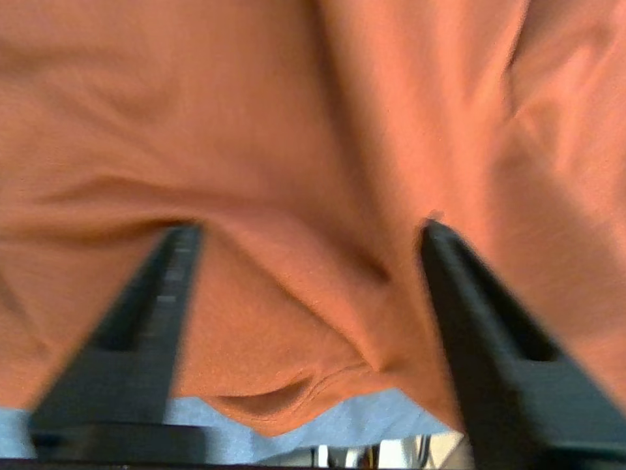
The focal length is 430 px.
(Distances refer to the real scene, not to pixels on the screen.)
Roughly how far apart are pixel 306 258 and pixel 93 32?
4.41 inches

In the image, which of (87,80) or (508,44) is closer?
(87,80)

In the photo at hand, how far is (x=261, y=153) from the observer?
0.172m

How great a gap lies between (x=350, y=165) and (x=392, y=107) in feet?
0.092

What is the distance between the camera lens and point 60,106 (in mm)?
137

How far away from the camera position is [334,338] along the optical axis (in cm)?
19.3

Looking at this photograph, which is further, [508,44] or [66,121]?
[508,44]

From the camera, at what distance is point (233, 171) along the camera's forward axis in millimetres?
169

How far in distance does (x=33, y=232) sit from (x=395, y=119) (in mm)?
144

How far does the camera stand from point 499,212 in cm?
20.9

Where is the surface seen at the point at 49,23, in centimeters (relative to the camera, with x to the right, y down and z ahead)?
(-8.4, -6.8, 12.9)

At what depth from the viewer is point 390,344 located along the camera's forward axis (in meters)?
0.196

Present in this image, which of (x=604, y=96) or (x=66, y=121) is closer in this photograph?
(x=66, y=121)

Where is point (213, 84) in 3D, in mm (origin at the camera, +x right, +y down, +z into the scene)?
(-37, -55, 154)

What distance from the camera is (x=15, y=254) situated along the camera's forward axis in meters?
0.149

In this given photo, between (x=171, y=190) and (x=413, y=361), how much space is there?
13.0 cm

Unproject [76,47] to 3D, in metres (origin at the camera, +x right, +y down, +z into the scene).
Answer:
(-0.077, -0.061, 0.133)

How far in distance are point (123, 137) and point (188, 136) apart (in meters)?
0.023

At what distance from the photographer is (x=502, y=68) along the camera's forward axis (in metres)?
0.198

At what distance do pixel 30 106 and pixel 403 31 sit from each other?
139mm

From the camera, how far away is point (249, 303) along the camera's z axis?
0.182 m
